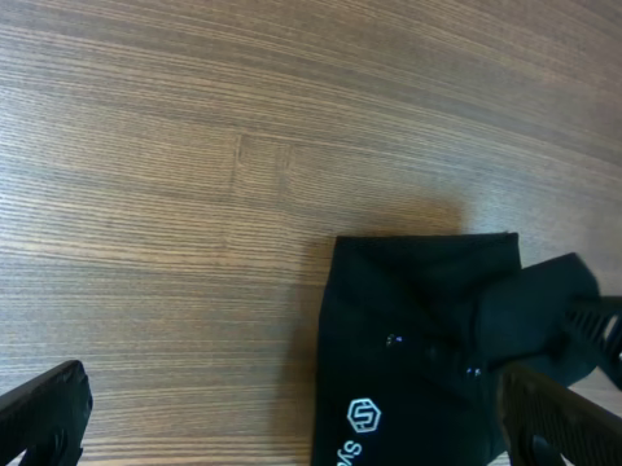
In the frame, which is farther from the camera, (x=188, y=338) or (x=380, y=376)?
(x=380, y=376)

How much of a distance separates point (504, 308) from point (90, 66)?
13.03 inches

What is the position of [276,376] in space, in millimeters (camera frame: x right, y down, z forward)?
(-27, 110, 320)

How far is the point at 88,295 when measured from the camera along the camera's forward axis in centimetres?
26.6

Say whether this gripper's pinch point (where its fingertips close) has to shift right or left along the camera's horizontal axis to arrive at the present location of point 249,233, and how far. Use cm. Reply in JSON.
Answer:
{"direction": "left", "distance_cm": 4.0}

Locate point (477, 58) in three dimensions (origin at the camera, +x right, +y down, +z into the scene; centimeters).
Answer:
(14.2, -14.9, 36.4)

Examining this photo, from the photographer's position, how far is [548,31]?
0.392 meters

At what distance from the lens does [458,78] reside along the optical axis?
0.358m

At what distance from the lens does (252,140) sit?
0.974 feet

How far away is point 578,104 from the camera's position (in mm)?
414

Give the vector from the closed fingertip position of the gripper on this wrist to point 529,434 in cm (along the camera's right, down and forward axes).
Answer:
(4.8, 0.6, -1.1)

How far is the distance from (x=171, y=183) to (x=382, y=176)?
0.163 m

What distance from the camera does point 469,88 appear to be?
1.195ft

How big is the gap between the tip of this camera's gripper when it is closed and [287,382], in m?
0.244

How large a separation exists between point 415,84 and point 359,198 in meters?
0.104

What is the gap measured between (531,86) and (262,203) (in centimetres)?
27.7

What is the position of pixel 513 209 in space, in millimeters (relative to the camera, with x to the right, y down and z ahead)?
(188, -22, 396)

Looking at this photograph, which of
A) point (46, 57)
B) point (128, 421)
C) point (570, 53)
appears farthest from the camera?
point (570, 53)

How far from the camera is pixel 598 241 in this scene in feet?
1.456

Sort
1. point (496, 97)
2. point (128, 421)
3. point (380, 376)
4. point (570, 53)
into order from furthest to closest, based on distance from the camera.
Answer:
point (570, 53) > point (496, 97) > point (380, 376) > point (128, 421)

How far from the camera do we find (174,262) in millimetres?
284

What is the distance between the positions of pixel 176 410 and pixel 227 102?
0.220 meters

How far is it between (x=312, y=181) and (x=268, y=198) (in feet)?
0.121

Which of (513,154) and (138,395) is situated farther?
(513,154)

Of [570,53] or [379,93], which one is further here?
[570,53]

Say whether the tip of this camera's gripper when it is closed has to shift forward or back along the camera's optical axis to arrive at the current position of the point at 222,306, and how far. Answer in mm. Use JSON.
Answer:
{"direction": "forward", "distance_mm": 205}

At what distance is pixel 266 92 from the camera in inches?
11.71
